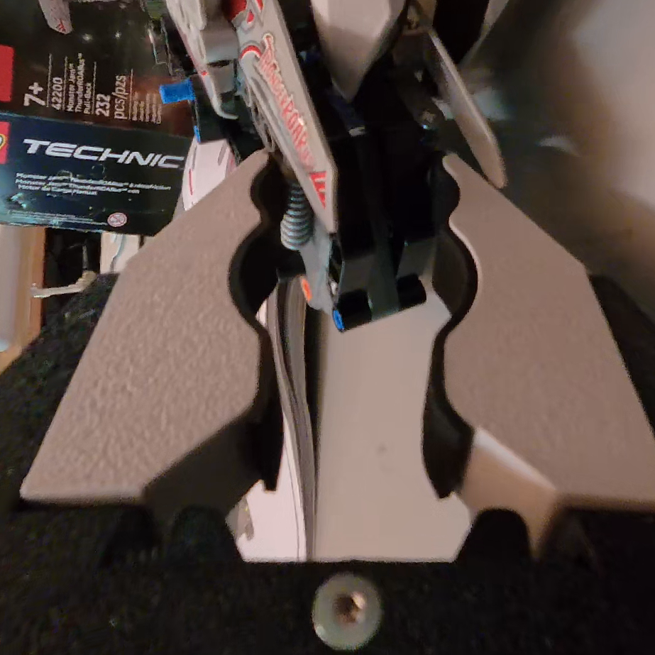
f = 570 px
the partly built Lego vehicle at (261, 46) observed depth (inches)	4.4
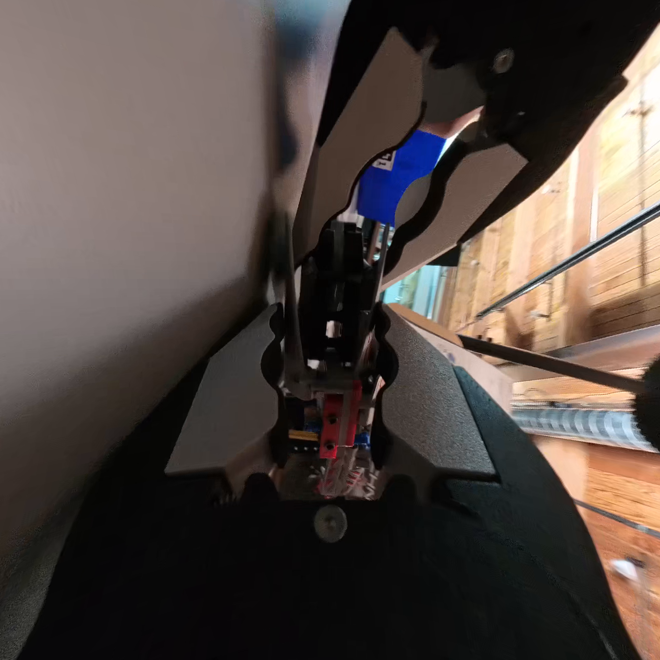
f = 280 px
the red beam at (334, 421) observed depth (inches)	5.5
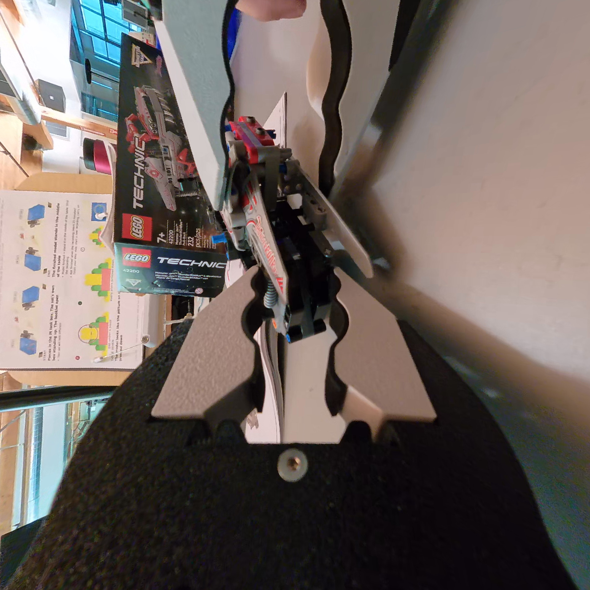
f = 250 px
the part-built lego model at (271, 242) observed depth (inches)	4.4
